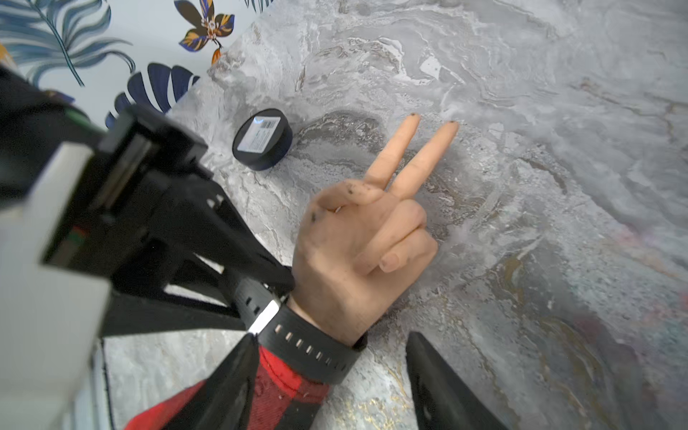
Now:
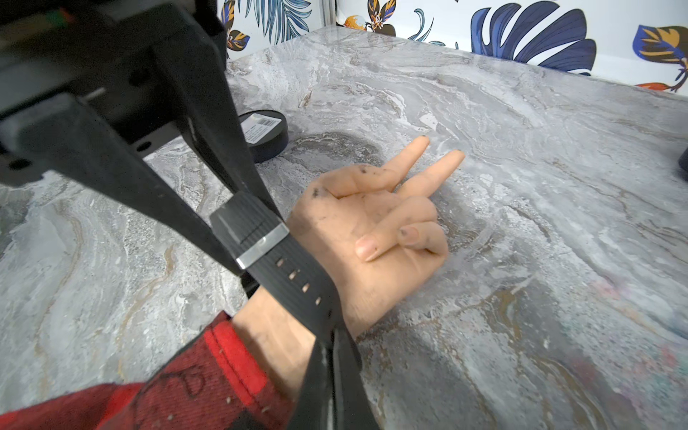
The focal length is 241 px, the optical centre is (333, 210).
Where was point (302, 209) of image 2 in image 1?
[304, 238]
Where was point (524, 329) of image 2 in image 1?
[528, 293]
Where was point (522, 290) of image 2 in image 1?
[529, 254]
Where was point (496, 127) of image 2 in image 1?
[510, 53]
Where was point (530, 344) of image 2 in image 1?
[533, 307]
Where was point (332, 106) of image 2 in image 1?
[327, 79]
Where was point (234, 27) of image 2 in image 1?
[217, 12]
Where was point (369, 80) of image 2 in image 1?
[361, 30]
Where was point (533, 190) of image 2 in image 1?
[551, 130]
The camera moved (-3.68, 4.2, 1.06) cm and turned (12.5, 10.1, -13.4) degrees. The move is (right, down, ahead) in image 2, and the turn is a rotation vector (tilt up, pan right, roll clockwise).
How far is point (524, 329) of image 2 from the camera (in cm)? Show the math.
In image 1: (528, 293)
Lens distortion: small, but non-square pixels can throw off triangulation
Depth ≈ 14.9 cm
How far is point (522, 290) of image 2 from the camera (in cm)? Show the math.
In image 1: (529, 254)
Lens distortion: small
Without the rotation = (529, 254) rotated by (-12.5, -10.1, 13.4) degrees = (459, 342)
Shift in x = 459 - 522 = -63 px
Pixels from centre = 459 - 333 = 126 px
Depth = (focal length · move right - pixels from centre · move ahead) / shift = (241 · (-3.68) - 126 · 1.06) / (-63) = (-886.88 - 133.56) / (-63) = -1020.44 / (-63) = 16.2 cm
